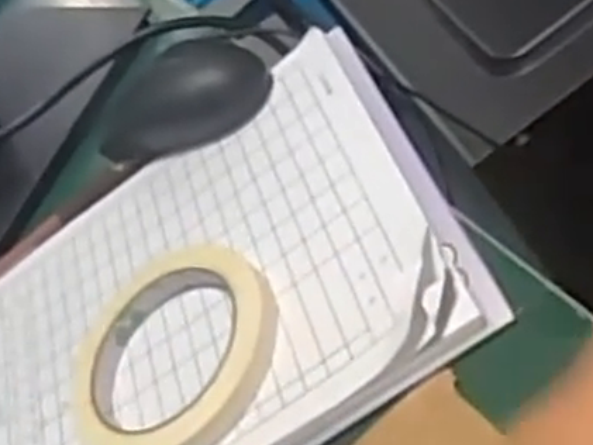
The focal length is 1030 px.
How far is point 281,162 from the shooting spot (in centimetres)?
48.4

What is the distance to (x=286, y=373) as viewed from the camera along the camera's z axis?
0.404 meters

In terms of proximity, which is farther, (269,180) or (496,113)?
(496,113)

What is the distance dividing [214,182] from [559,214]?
0.191 m

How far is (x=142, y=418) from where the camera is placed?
44.1 cm

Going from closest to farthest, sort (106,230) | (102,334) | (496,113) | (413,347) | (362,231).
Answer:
1. (413,347)
2. (362,231)
3. (102,334)
4. (106,230)
5. (496,113)

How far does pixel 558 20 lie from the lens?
2.003 ft

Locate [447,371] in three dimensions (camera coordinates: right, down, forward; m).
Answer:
(0.053, 0.053, 0.370)

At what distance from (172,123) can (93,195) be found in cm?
6.7

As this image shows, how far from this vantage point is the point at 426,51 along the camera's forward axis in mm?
649

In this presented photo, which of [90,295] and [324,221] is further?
[90,295]

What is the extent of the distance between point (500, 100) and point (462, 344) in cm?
26.0

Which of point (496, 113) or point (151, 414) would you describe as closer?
point (151, 414)

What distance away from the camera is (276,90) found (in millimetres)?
518

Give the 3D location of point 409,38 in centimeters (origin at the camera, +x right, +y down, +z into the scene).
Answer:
(7.1, -11.7, 66.6)

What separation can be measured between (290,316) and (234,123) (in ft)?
0.443

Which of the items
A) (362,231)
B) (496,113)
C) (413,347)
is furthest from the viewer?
(496,113)

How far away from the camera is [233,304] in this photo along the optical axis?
1.439 feet

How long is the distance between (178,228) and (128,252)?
33 mm

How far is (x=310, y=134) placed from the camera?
482 millimetres

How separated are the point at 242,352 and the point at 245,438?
0.036 metres

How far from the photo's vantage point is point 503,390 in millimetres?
355

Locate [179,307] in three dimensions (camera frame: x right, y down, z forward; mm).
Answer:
(-53, 39, 464)
